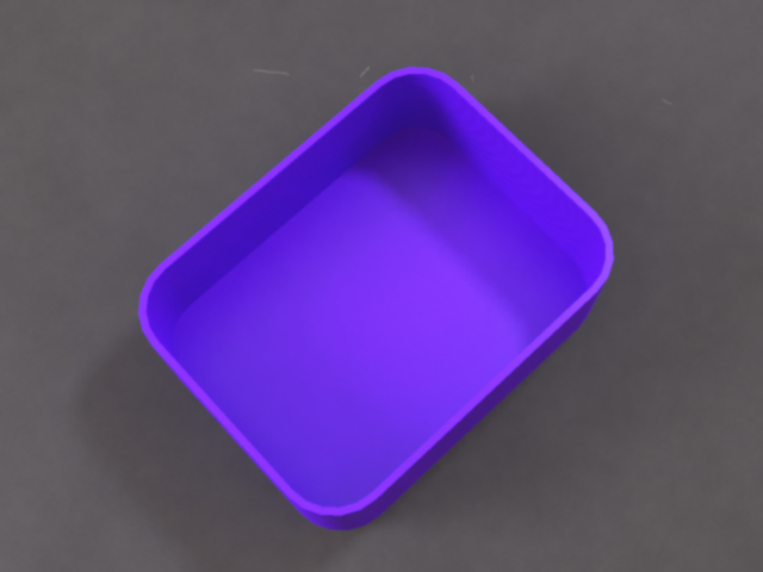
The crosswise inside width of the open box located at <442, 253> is 3.0 in.
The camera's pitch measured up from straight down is 18°.
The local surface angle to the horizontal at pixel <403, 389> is 0°.
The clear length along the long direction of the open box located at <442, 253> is 3.9 in.
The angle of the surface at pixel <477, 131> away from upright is 0°.
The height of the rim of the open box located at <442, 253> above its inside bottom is 1.3 in.
